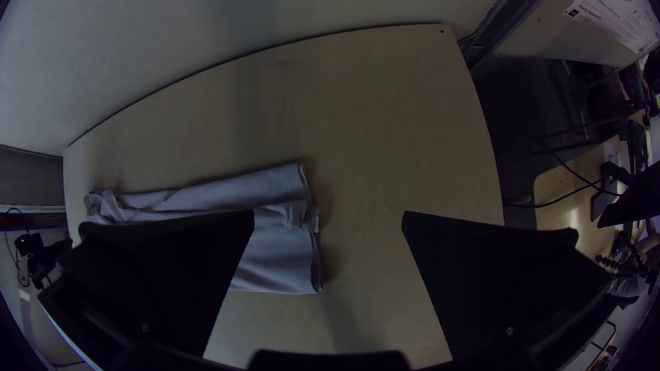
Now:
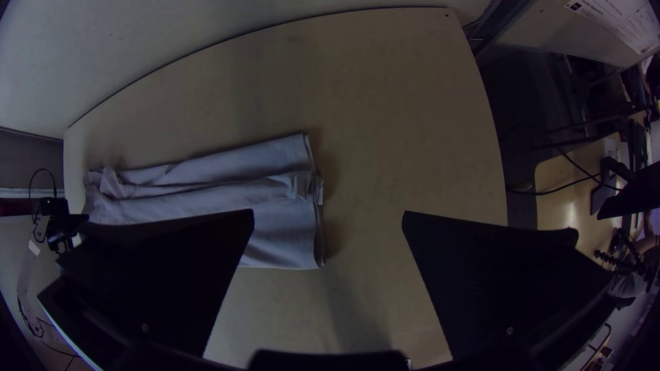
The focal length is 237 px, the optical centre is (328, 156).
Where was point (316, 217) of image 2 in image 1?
[313, 244]
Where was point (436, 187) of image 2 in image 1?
[432, 211]
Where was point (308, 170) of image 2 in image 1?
[303, 200]
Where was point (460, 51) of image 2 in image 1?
[456, 69]
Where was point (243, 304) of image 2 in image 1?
[245, 325]
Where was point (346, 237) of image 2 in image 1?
[343, 262]
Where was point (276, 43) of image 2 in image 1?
[268, 68]
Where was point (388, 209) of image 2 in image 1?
[384, 235]
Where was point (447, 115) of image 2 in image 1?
[443, 137]
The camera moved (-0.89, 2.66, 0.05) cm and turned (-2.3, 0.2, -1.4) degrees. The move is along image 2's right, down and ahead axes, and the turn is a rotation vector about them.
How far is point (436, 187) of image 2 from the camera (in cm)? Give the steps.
Same point in image 1: (432, 211)
Lens distortion: too large to triangulate
Depth by eye ~ 33.0 cm
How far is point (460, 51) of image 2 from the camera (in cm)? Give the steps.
Same point in image 1: (456, 69)
Lens distortion: too large to triangulate
Depth by eye ~ 34.1 cm
